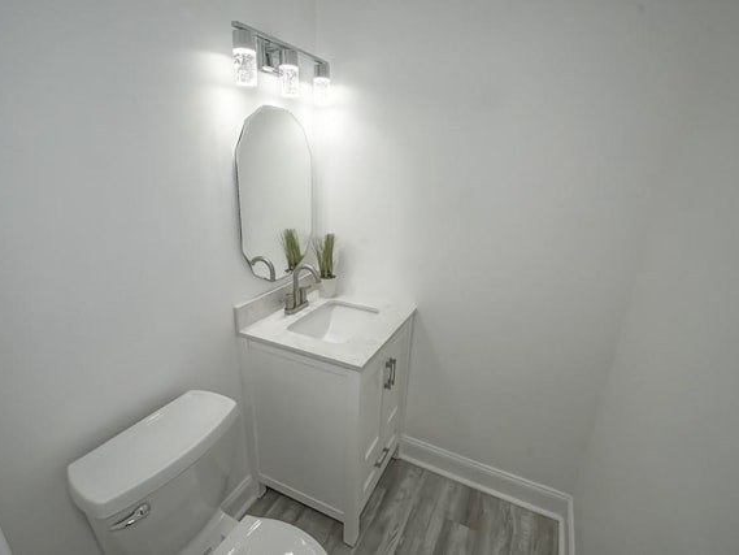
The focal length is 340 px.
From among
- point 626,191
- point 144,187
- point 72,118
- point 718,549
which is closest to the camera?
point 718,549

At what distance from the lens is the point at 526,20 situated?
4.17ft

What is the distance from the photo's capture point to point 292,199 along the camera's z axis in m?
1.66

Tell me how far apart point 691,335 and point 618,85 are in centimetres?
89

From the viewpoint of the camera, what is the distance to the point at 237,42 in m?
1.16

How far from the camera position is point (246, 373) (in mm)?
1492

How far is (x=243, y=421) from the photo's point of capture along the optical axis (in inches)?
61.6

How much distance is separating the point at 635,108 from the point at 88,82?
1663 mm

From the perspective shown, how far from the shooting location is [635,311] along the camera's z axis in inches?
49.2

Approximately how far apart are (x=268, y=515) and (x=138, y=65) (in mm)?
1843

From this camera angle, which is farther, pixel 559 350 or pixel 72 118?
pixel 559 350

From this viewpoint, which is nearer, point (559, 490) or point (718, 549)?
point (718, 549)

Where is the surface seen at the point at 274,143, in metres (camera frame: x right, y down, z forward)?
(-0.41, -0.58, 1.49)

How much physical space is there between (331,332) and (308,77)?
125cm

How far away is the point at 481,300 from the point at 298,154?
111 centimetres

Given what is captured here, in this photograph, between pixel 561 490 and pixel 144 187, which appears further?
pixel 561 490

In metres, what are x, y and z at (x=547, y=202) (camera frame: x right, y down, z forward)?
(0.71, -0.30, 1.39)

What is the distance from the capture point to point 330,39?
1595 mm

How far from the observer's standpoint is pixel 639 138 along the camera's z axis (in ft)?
3.99

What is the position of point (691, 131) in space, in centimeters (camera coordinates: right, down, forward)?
(101, -46, 109)

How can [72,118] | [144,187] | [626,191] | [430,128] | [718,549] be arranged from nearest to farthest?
[718,549] → [72,118] → [144,187] → [626,191] → [430,128]

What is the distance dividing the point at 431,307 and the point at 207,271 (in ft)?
3.37

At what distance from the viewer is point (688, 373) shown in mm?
804
